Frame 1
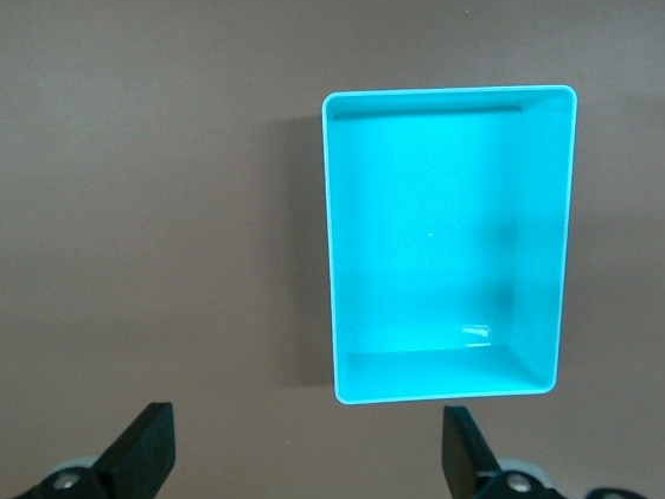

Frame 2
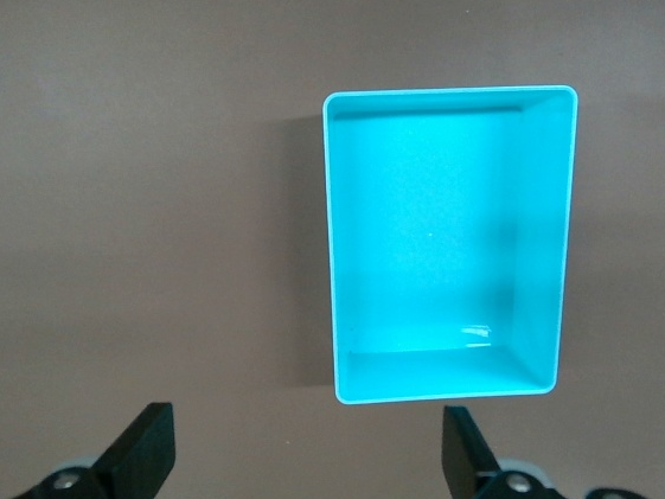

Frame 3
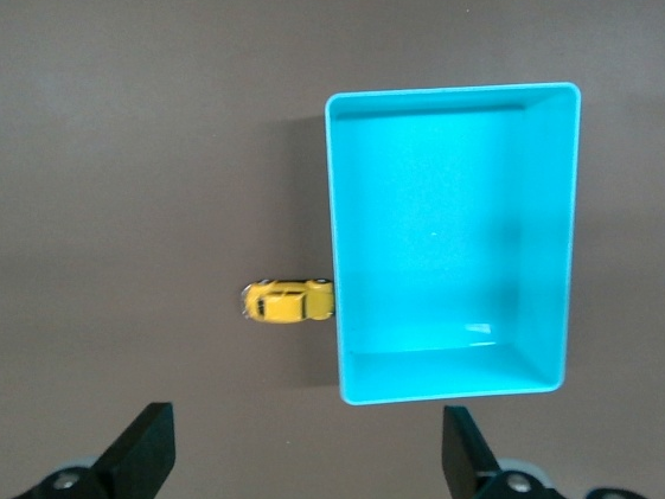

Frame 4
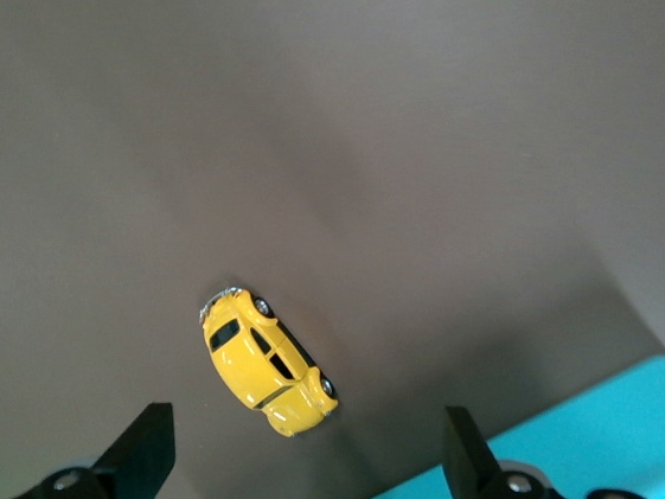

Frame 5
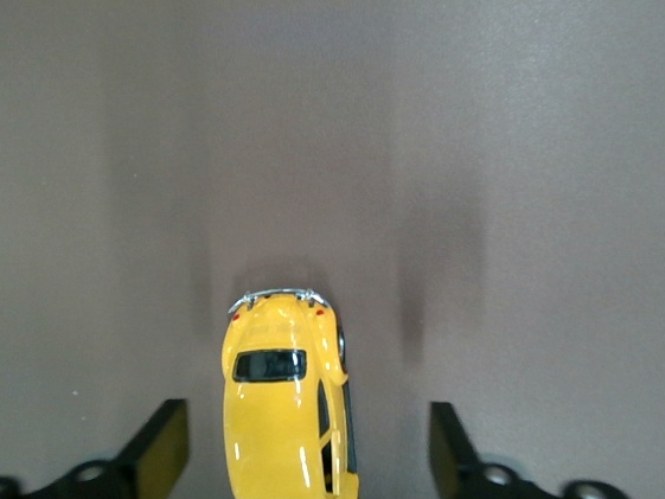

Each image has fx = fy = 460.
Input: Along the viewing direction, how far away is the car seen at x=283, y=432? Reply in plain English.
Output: About 15.3 centimetres.
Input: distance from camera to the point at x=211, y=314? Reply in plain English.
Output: The camera is 18.5 centimetres from the point at x=211, y=314.
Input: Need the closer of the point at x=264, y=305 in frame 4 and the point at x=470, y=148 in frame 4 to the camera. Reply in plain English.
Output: Should be the point at x=470, y=148 in frame 4.
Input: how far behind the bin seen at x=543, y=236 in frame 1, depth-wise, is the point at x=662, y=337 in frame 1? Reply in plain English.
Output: 9.5 centimetres farther.
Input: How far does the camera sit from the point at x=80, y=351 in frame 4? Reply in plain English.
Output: About 33.7 centimetres.
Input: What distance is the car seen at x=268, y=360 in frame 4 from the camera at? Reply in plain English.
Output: It's about 27.5 centimetres away.
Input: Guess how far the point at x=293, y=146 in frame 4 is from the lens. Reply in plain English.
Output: Maybe 27.6 centimetres.
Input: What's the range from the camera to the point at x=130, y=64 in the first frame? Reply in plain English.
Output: Somewhere near 50.2 centimetres.
